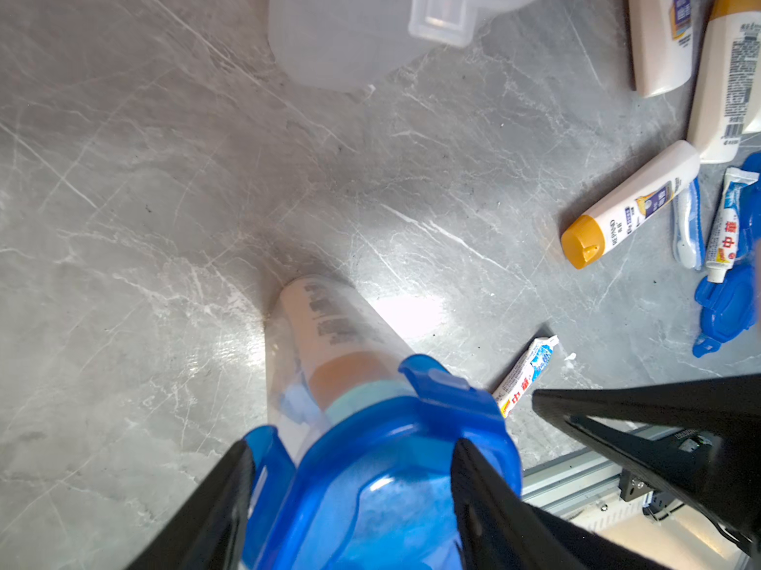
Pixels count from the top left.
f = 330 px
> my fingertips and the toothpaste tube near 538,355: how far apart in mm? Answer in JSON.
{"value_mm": 263}
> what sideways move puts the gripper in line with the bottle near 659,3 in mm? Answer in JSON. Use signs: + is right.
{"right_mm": 202}
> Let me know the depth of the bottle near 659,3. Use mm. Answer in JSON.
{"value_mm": 216}
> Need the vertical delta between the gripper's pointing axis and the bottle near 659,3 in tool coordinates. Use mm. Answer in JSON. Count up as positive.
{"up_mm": 138}
